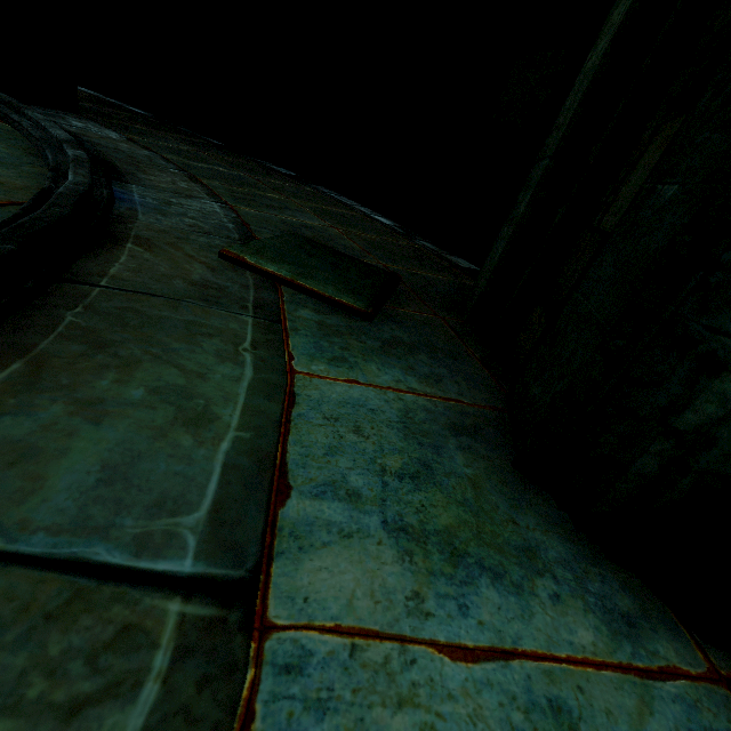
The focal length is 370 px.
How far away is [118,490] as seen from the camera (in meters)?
0.65

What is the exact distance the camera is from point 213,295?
1.41 m

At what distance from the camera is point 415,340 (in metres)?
1.69

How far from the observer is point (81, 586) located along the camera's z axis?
1.71 ft

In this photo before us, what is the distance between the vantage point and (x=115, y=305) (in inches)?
44.6

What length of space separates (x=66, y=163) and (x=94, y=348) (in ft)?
6.67

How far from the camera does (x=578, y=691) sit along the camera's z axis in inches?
24.6

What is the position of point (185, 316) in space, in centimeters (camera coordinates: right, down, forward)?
(-60, -16, 121)

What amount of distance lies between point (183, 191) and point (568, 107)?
2.43 metres

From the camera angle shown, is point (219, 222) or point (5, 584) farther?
point (219, 222)

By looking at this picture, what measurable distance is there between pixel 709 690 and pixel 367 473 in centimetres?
78

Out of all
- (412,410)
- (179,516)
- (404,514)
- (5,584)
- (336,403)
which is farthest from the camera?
(412,410)

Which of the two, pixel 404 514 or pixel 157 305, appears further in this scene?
pixel 157 305

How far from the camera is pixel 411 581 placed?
2.27 feet

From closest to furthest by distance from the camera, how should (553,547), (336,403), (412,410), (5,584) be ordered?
(5,584) → (553,547) → (336,403) → (412,410)

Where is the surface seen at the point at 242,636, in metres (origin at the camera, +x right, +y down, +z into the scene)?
(-0.18, 0.40, 0.53)

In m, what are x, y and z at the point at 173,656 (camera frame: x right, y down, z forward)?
(-0.26, 0.39, 0.49)

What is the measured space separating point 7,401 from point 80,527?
0.35 meters

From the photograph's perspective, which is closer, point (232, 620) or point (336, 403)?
point (232, 620)

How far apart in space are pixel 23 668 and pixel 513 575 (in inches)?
31.8

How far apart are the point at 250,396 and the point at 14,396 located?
472 millimetres

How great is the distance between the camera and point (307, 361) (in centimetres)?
123

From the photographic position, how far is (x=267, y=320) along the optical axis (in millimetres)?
1382
